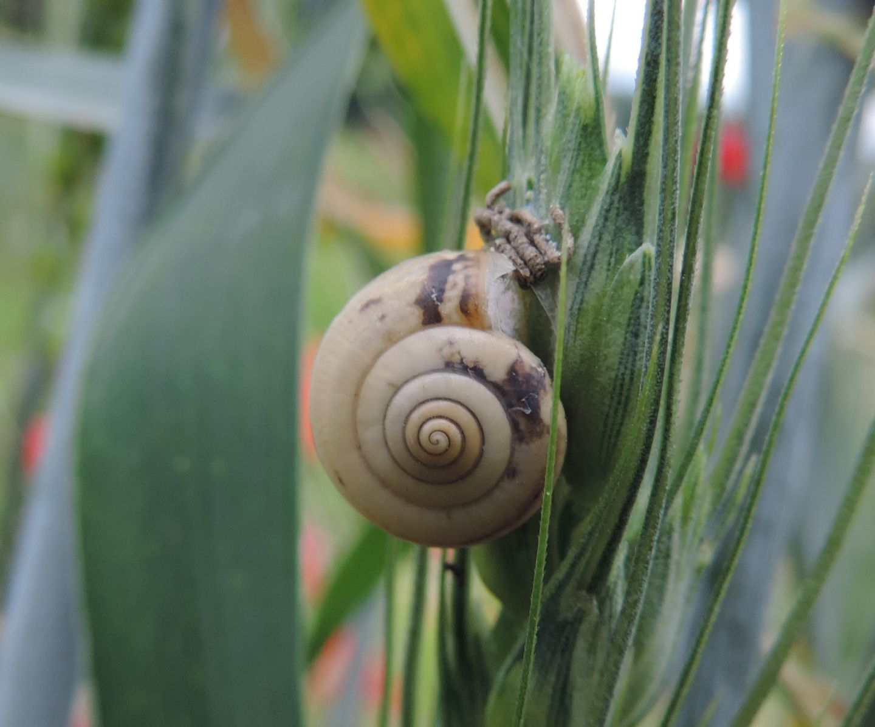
is the green grass blade @ (703, 306) more distant from the lens than the green leaf @ (348, 586) -> Nope.
depth check: the surface at (773, 493) beyond the thin green stalk @ (549, 489)? -> Yep.
Which object, the surface at (36, 592) or the snail shell @ (434, 402), has more distance to the camera? -> surface at (36, 592)
the camera and the surface at (122, 523) more than 1.3 inches apart? -> Yep.
Estimate the true distance between the thin green stalk @ (549, 489) and the surface at (773, 493). [inches] Roughly is fine. Digits only. -> 1
How far back from the lens is the surface at (519, 249), in inches? Roughly is fine. Digits only. -> 3
Distance, the green leaf @ (348, 586) to the surface at (519, 249), in inches? Roughly is fine. Digits only. -> 2
